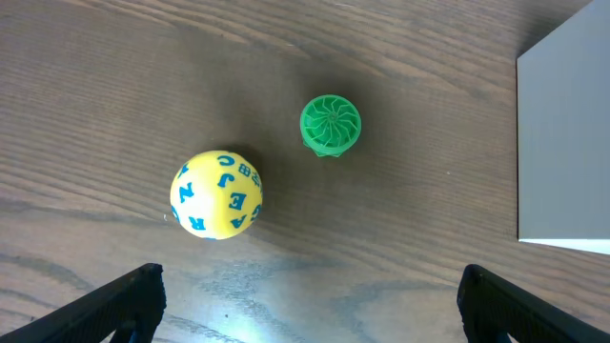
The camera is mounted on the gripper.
Question: Suppose a toss meant for the green toy at x=329, y=115 hit the yellow ball at x=216, y=186 instead. Did it go wide to the right or left of the target, as seen by the camera?
Answer: left

Question: Would shifting the yellow ball at x=216, y=186 a little to the left in the picture bring it closer to the green toy at x=329, y=115 there?
Answer: no

Question: If the items were listed from top to bottom as they appear in the image, would the green toy at x=329, y=115 come before the yellow ball at x=216, y=186?
Answer: yes

Question: If this photo were flipped upside down, would the green toy at x=329, y=115 appear below the yellow ball at x=216, y=186?
Answer: yes

